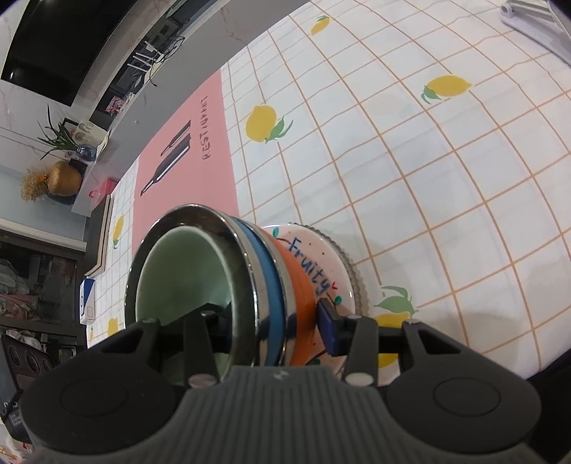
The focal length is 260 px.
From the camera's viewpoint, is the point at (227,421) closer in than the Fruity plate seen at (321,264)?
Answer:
Yes.
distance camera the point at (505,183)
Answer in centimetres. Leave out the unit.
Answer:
14.3
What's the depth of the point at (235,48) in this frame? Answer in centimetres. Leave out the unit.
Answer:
118.8
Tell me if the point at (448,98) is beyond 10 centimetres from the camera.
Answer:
Yes.
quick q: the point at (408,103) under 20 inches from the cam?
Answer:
Yes.
